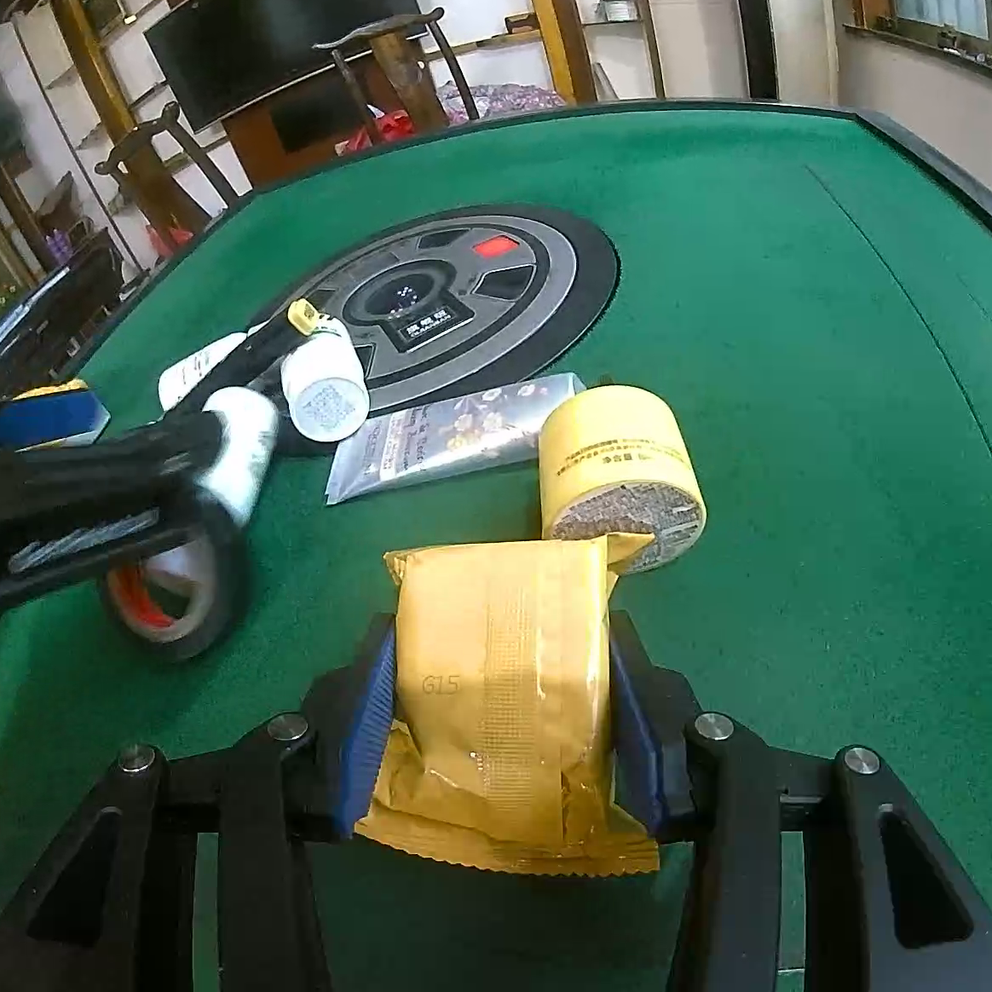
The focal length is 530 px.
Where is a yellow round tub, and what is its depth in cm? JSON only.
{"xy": [619, 465], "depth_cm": 12.2}
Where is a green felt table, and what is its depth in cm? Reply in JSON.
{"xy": [873, 431], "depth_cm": 14.8}
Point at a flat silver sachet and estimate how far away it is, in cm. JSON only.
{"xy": [457, 440], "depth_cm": 17.8}
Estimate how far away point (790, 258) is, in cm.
22.2
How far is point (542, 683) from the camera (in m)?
0.097
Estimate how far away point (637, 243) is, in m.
0.259
